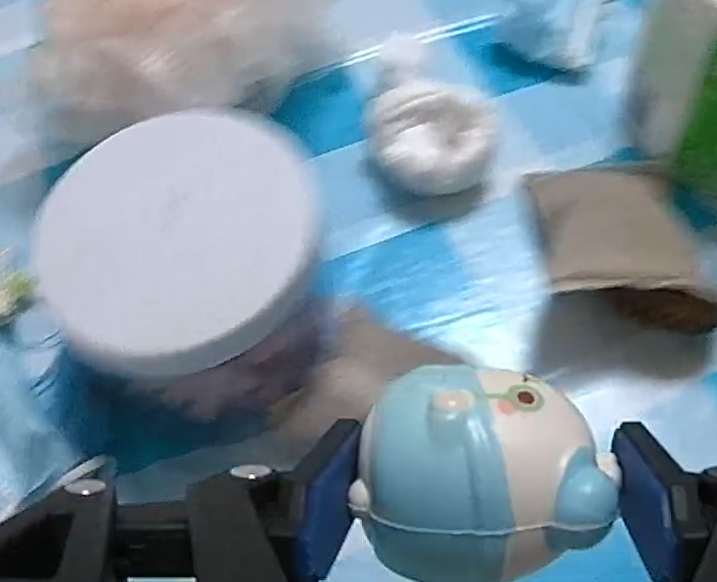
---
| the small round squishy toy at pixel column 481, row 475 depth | 12 centimeters |
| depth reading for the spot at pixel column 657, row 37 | 29 centimeters |
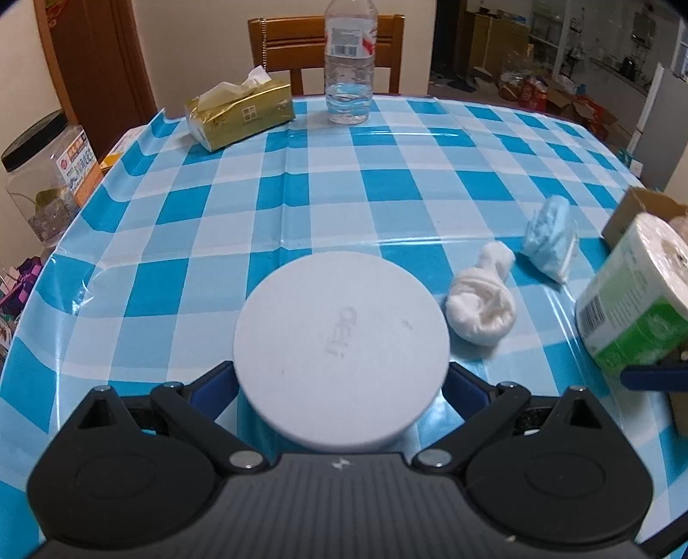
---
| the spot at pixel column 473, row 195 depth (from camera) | 32 centimeters |
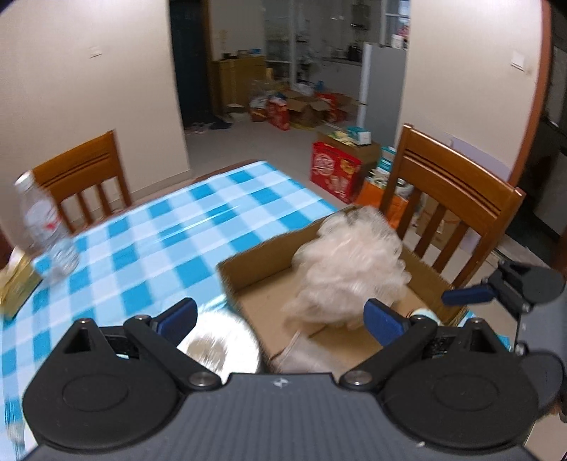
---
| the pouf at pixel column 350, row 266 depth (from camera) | 30 centimeters |
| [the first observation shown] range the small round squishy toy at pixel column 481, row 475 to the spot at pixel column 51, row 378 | 22 centimeters |
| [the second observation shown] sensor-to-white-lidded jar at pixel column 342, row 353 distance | 14 centimeters |
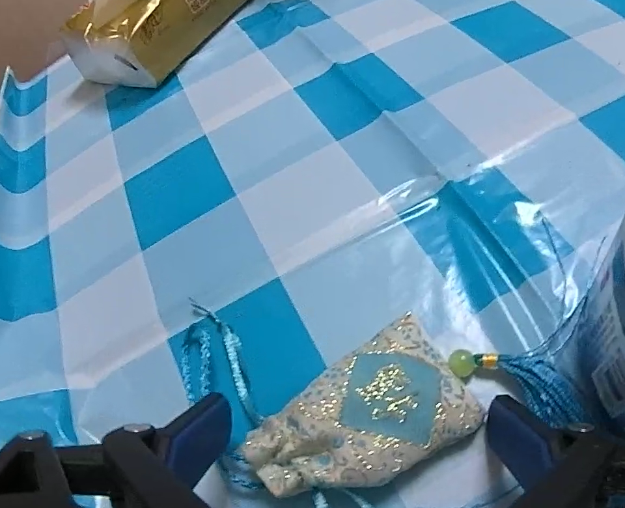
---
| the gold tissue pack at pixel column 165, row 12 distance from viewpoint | 29 centimeters |
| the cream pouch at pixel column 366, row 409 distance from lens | 14 centimeters |
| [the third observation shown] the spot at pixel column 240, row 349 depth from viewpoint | 24 centimeters |
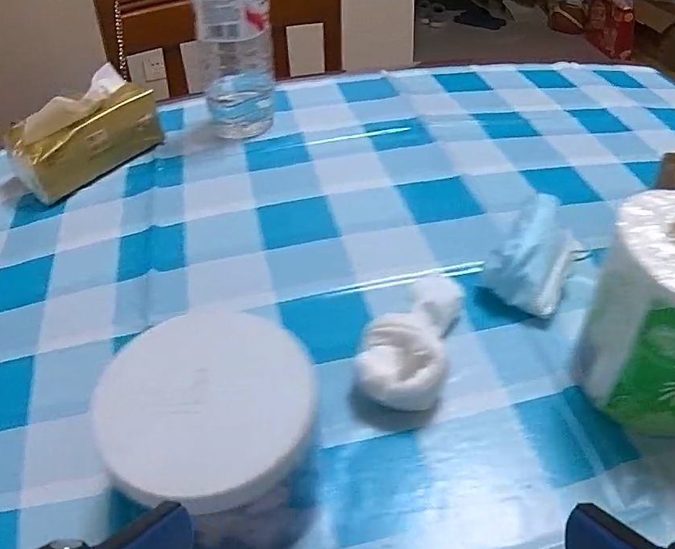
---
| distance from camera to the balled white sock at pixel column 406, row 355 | 31 centimeters |
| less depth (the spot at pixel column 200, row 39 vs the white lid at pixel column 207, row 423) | the white lid at pixel column 207, row 423 |
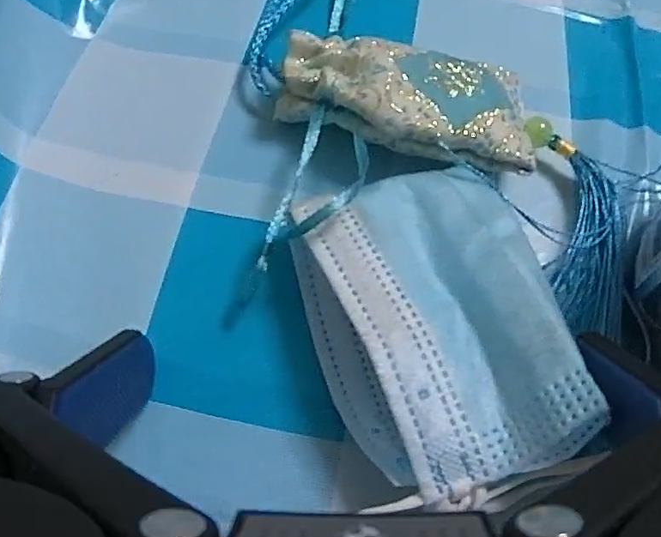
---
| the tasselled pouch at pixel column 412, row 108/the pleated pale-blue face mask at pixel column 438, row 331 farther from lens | the tasselled pouch |
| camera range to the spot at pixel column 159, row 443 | 15 centimeters |
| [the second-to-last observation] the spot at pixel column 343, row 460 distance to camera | 29 centimeters |
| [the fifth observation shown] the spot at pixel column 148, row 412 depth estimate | 23 centimeters |
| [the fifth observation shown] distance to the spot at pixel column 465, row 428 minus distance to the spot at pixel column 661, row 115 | -30 centimeters |
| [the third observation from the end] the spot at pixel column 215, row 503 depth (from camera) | 16 centimeters |
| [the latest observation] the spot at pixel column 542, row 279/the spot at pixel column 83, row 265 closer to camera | the spot at pixel column 542, row 279 |
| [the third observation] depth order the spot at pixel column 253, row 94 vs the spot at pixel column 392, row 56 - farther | the spot at pixel column 253, row 94 |
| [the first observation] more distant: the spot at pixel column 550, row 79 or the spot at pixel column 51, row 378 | the spot at pixel column 550, row 79 |
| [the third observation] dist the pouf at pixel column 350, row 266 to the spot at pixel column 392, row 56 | 208 centimeters |
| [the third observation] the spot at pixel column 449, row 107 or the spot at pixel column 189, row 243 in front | the spot at pixel column 189, row 243 |
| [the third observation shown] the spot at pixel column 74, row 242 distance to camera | 49 centimeters |
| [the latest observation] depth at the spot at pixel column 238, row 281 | 17 centimeters |
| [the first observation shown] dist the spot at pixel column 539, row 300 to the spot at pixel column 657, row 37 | 12 centimeters |
